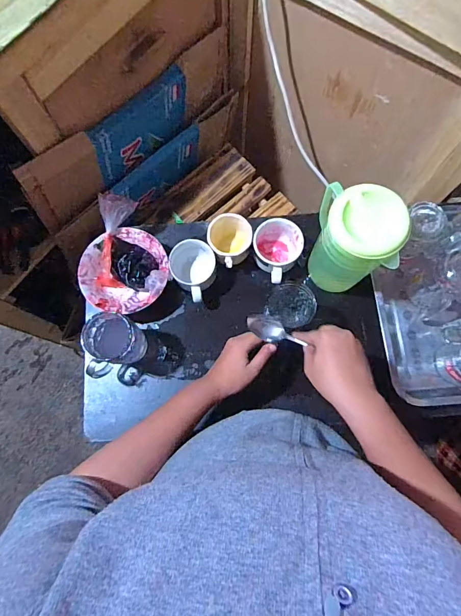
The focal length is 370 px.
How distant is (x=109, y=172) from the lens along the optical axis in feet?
2.316

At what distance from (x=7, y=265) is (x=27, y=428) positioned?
3.127ft

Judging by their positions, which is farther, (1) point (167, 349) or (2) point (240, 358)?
(1) point (167, 349)

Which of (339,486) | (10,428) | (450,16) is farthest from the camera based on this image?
(10,428)

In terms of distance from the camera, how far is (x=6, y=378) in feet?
4.739

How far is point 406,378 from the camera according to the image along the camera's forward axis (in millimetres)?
658

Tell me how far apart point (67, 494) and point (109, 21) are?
2.097 feet

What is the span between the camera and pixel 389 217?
19.74 inches

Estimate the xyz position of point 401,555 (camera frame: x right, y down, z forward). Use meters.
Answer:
(0.110, 0.159, 0.236)

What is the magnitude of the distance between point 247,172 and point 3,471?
1427mm

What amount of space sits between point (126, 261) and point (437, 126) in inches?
24.94

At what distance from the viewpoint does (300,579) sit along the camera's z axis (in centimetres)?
21.5

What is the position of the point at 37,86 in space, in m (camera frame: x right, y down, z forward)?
(-0.275, -0.315, 0.523)

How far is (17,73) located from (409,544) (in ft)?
2.198

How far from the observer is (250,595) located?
0.205 m

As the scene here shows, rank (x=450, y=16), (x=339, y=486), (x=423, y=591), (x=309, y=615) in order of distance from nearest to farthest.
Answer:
(x=309, y=615) < (x=423, y=591) < (x=339, y=486) < (x=450, y=16)

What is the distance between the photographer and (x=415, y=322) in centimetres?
67.3

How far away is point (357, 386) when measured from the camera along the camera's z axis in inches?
16.50

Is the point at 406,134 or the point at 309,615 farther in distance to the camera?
the point at 406,134

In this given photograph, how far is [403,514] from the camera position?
10.51 inches

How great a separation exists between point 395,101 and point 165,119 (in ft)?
1.488

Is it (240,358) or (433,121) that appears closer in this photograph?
(240,358)

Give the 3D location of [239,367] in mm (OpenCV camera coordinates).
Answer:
(13, 89, 553)
